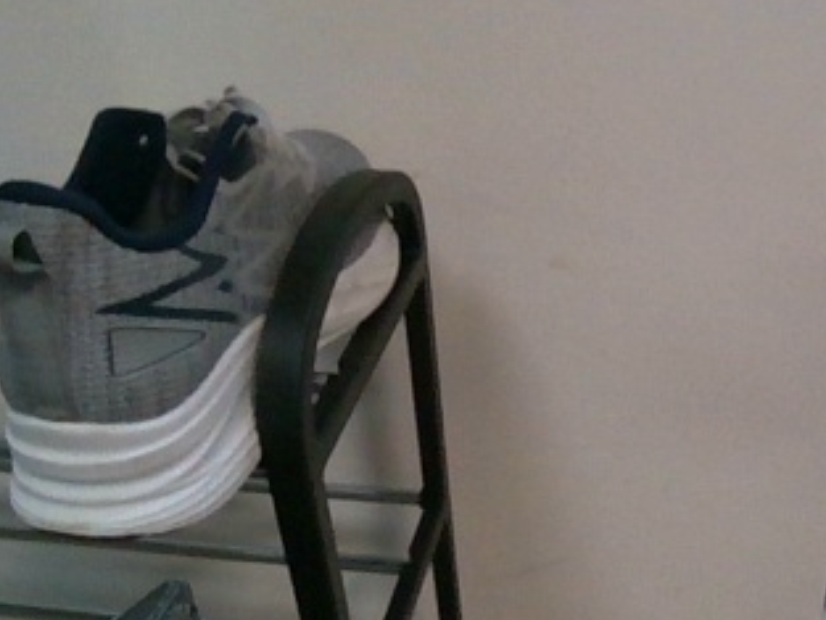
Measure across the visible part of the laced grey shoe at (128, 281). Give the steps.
True span ≈ 15.9 cm
Opposite edges: (40, 527), (191, 110)
Span in pixels = √((191 - 40)² + (527 - 110)²) = 443 px
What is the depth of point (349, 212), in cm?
41.6
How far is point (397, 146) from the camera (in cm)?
55.1
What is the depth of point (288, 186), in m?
0.387
